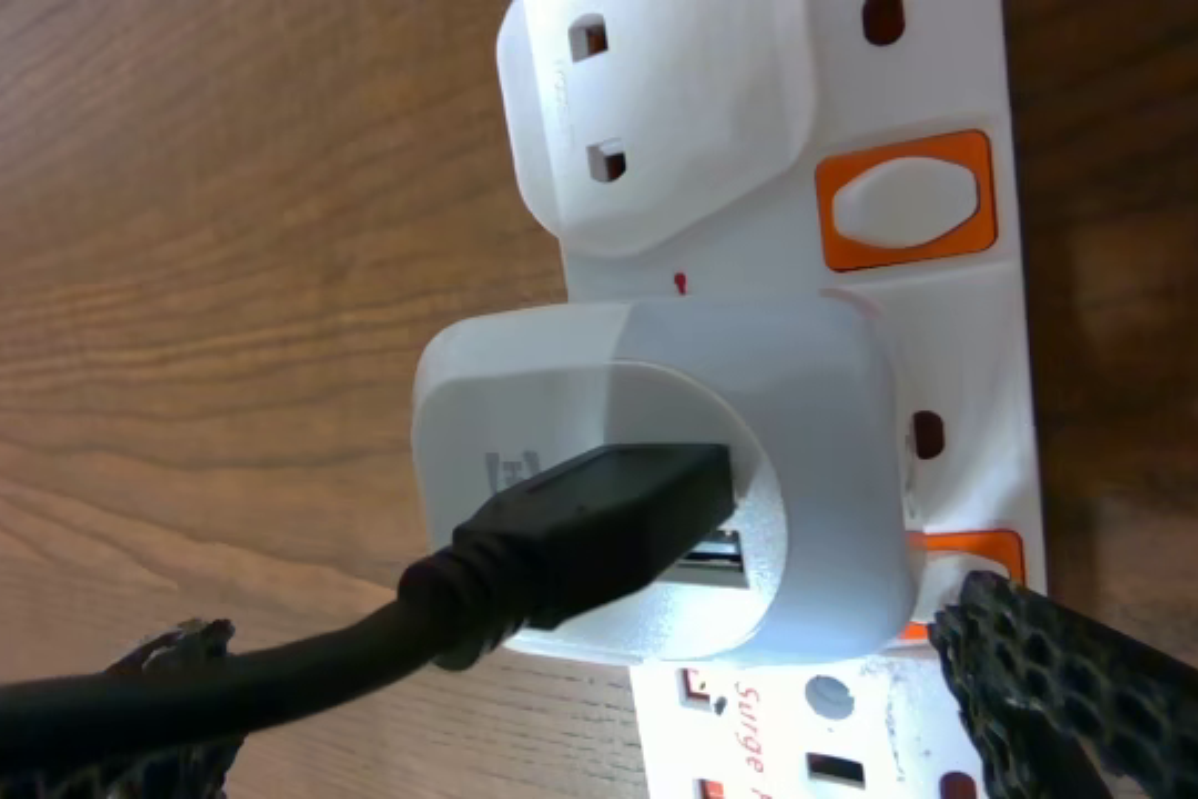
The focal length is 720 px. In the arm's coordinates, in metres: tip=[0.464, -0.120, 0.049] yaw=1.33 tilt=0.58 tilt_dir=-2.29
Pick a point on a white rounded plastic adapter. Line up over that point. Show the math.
White rounded plastic adapter: pixel (660, 87)
Spot straight below the gripper: (568, 651)
Gap right in the image ≈ 0.000 m
Gap up in the image ≈ 0.077 m
Image right, in the arm's axes = (cos(yaw), sin(yaw)) = (cos(1.33), sin(1.33)) = (0.238, 0.971)
Image up, in the arm's axes = (-sin(yaw), cos(yaw)) = (-0.971, 0.238)
Move = gap right * image right + gap up * image up = 0.000 * (0.238, 0.971) + 0.077 * (-0.971, 0.238) = (-0.075, 0.018) m
Target = tip + move = (0.464, -0.120) + (-0.075, 0.018) = (0.389, -0.102) m
Length of the move = sqrt((-0.075)^2 + 0.018^2) = 0.077 m
Lined up before moving (within 0.02 m)? 0.077 >= 0.02, so no
